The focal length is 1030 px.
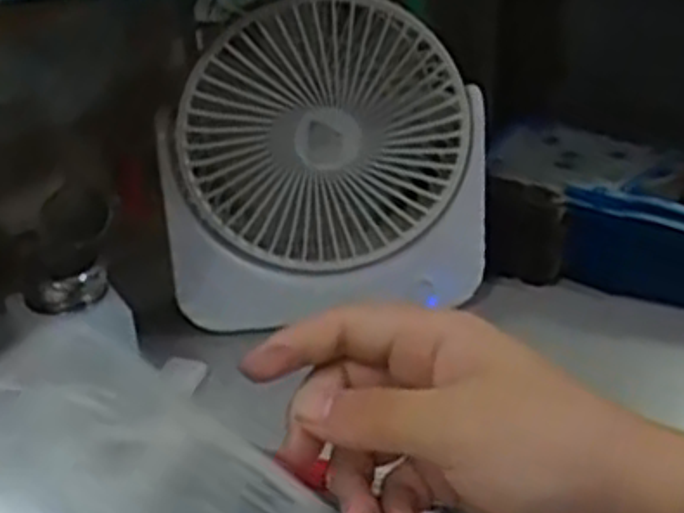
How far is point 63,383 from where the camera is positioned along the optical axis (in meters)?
0.365

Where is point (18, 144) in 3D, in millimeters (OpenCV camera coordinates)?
(-232, -80, 754)

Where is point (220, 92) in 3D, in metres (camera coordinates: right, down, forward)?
(-0.067, -0.091, 0.577)

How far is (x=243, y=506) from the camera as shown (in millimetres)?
351

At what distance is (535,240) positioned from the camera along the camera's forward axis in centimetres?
67.5

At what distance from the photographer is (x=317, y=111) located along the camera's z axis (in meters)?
0.586

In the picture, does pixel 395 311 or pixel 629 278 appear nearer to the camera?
pixel 395 311

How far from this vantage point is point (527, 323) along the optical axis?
0.661 meters

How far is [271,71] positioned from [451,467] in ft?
0.969

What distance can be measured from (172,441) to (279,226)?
0.921 feet

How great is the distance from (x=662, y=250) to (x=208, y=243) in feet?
0.942

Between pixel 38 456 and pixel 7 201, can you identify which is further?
pixel 7 201

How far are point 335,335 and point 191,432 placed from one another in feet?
0.202

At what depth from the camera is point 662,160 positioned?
27.73 inches

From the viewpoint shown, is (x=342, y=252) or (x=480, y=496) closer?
(x=480, y=496)

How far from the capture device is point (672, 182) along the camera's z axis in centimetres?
67.9

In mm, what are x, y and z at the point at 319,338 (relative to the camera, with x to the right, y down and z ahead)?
(-8, 30, 377)

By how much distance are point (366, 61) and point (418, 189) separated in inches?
3.45

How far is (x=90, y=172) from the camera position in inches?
30.90

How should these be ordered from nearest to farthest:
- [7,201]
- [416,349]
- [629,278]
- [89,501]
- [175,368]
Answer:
[89,501]
[416,349]
[175,368]
[629,278]
[7,201]

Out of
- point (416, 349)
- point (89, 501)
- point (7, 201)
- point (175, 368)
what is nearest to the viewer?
point (89, 501)

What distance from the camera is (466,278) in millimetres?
647
